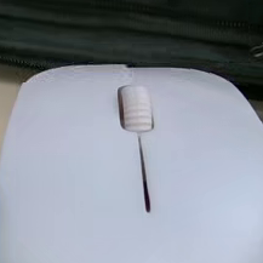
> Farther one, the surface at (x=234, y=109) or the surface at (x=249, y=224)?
surface at (x=234, y=109)
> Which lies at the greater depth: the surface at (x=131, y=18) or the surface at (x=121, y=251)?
surface at (x=131, y=18)
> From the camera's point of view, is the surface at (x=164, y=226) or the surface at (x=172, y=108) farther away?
surface at (x=172, y=108)
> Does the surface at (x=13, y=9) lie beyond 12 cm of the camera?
Yes.
